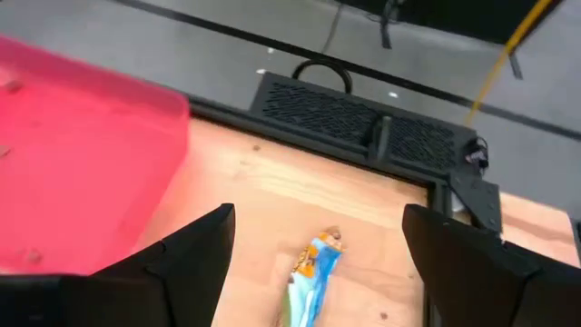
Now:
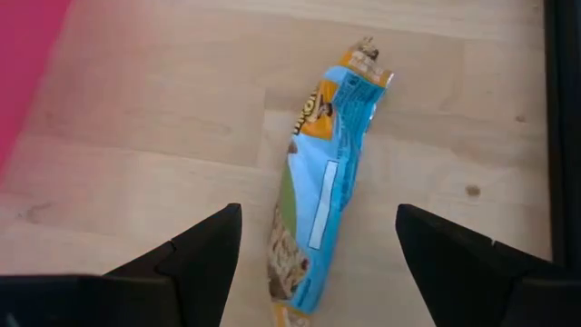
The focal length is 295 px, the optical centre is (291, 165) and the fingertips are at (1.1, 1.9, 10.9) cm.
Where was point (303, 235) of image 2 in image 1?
out of view
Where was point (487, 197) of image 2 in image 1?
[390, 320]
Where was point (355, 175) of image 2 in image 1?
[322, 300]
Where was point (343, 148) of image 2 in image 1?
[318, 284]
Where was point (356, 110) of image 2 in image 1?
[326, 263]
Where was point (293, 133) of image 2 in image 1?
[292, 271]
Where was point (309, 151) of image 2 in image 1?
[300, 282]
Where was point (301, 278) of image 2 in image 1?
out of view
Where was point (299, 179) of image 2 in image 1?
[294, 300]
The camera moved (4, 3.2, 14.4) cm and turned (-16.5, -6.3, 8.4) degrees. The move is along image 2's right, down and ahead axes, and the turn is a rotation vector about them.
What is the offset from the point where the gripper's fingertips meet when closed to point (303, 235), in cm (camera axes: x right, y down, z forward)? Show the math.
Match in image 1: out of view, so can't triangulate
Estimated depth ≈ 12.8 cm
Right of the camera = (x − centre x) × depth ÷ focal length = (303 − 291) × 12.8 ÷ 295 = 0.5 cm
Down from the camera = (y − centre y) × depth ÷ focal length = (235 − 165) × 12.8 ÷ 295 = 3.0 cm
From the fingertips = (right, down, depth) − fingertips = (0.5, 3.0, 12.8) − (1.1, 1.9, 10.9) = (-0.6, 1.1, 1.9) cm
Between the fingers? maybe
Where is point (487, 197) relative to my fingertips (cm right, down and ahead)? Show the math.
Match in image 1: (390, 320)
Lens distortion: small
With the camera's turn undone = (390, 320) rotated by (16.5, 6.3, -8.4) degrees = (431, 211)
Disparity in x = 431 − 487 = -56 px
Pixels from centre = 431 − 291 = 140 px
Depth = (focal length × move right − pixels from centre × move ahead) ÷ disparity = (295 × 4 − 140 × 14.4) ÷ (-56) = (1180 − 2016) ÷ (-56) = -836 ÷ (-56) = 14.9 cm
Right of the camera ≈ 10.0 cm
Down from the camera ≈ 1.7 cm
From the fingertips = (right, down, depth) − fingertips = (10.0, 1.7, 14.9) − (1.1, 1.9, 10.9) = (8.9, -0.2, 4.0) cm
Between the fingers? no
